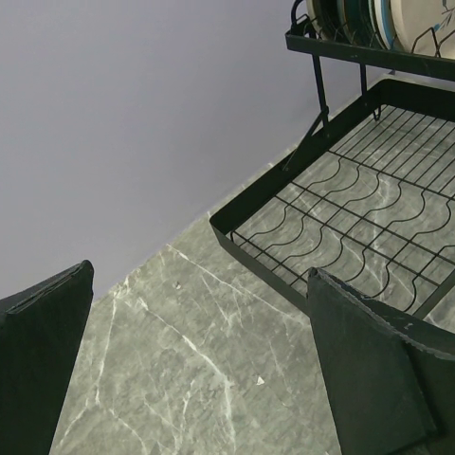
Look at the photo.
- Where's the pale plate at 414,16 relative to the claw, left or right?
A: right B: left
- A
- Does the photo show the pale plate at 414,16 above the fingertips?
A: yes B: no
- A
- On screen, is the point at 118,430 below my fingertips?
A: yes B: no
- A
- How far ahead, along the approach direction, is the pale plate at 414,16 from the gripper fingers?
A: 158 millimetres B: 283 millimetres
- B
